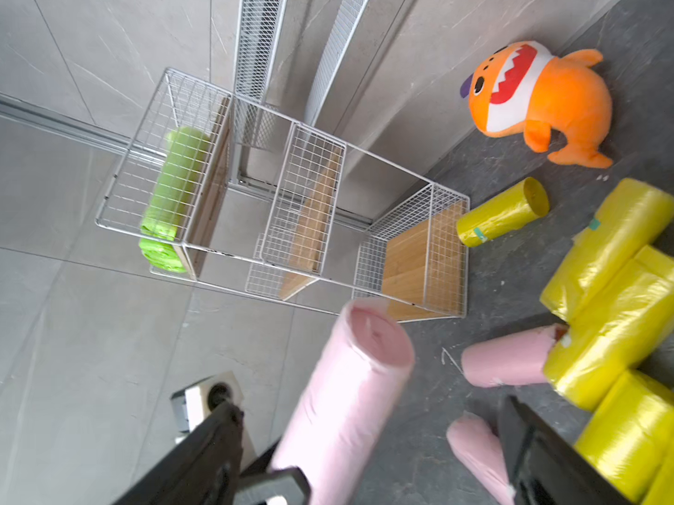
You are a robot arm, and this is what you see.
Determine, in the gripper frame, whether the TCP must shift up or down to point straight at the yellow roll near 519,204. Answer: down
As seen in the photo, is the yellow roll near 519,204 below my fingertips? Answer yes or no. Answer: no
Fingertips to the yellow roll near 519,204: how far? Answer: around 36.5 cm
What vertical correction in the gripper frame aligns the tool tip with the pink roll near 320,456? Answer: 8.0 cm down
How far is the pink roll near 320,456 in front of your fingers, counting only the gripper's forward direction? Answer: around 3.5 cm
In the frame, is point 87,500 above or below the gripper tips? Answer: below
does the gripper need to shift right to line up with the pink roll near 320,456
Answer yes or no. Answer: no
